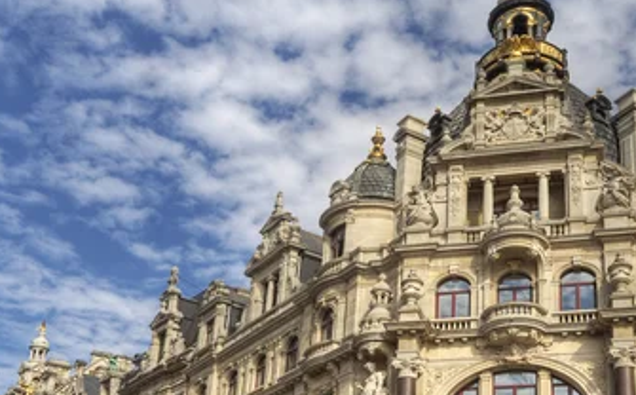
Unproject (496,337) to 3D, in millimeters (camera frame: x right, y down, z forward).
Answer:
(6963, 5444, 36260)

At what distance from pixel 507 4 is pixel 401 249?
20.5m

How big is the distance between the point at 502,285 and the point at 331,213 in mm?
9973

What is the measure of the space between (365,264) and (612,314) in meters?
11.4

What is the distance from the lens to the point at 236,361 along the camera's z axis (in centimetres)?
5096

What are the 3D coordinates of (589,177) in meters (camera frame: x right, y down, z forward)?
(11.56, -0.86, 39.64)

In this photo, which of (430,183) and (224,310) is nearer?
(430,183)

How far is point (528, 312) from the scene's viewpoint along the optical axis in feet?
119

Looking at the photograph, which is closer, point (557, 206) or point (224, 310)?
point (557, 206)

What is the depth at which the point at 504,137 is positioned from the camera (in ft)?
136

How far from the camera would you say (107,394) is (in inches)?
2610

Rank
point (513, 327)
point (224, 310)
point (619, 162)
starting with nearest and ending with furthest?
point (513, 327), point (619, 162), point (224, 310)

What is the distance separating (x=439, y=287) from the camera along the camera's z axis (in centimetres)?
3962

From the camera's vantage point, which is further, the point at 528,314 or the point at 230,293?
the point at 230,293

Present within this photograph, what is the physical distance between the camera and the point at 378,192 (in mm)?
44910

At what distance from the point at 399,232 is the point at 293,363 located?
8849mm

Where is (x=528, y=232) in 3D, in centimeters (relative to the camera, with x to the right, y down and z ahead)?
(844, 140, 3734)

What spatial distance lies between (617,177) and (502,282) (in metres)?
6.69

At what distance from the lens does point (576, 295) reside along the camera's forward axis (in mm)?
37436

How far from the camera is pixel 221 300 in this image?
178 feet

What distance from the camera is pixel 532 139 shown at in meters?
41.0

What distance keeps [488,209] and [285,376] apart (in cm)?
1260

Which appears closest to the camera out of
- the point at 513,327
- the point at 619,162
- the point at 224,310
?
the point at 513,327
